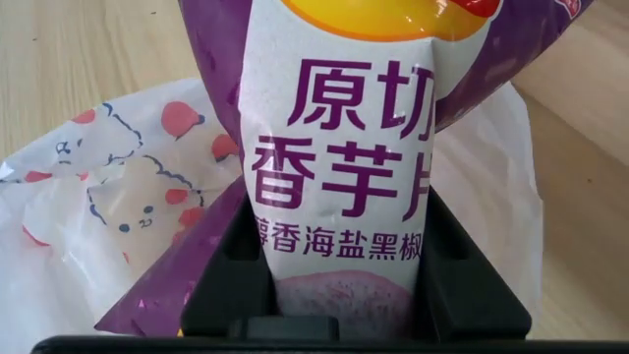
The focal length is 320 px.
1. I need the depth offset of the surface at <53, 79> relative to the surface at <593, 291>, please. A rough figure will do. Write numbers in words.
eight centimetres
2. I need the depth offset of the surface at <17, 64> relative to the surface at <567, 47>, please. A rough figure will do. Write numbers in words.
five centimetres
3. At what distance from the camera does the surface at <108, 90> appear? A rough figure will do. Write numbers in words.
thirty-three centimetres
